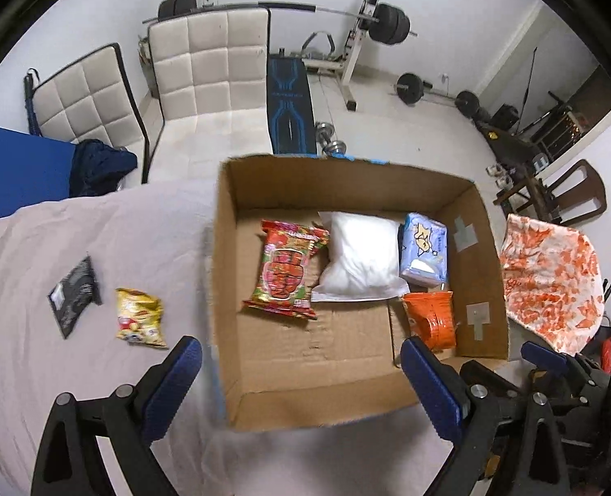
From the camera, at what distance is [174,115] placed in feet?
2.558

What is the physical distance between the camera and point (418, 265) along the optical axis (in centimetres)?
32.2

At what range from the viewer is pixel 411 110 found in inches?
69.33

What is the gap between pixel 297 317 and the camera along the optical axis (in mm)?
282

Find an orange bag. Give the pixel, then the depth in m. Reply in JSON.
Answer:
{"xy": [431, 321], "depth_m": 0.284}

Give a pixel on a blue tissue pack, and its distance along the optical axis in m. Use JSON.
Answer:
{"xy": [424, 249], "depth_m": 0.335}

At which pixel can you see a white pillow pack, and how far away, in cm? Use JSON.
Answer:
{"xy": [359, 253], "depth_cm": 29.0}

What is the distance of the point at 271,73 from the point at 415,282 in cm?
160.0

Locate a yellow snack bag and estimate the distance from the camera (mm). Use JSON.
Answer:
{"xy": [141, 319], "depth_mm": 244}

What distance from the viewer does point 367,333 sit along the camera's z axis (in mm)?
318

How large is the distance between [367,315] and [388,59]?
231.7cm

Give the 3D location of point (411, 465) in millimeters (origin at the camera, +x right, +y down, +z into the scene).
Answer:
(170, 334, 254)

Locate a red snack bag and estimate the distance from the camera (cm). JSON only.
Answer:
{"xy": [286, 270], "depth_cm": 29.4}

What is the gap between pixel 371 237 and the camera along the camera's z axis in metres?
0.302

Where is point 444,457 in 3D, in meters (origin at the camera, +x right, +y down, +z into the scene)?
(0.243, 0.348, 0.262)

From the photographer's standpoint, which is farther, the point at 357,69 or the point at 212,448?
the point at 357,69

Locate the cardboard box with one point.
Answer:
[224, 298]

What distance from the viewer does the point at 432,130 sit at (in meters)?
1.716

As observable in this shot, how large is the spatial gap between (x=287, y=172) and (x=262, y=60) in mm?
704

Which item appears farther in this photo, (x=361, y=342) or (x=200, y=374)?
(x=361, y=342)

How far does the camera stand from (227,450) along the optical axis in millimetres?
233

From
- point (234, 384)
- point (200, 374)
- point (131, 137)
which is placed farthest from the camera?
point (131, 137)

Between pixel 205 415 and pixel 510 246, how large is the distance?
100.2cm
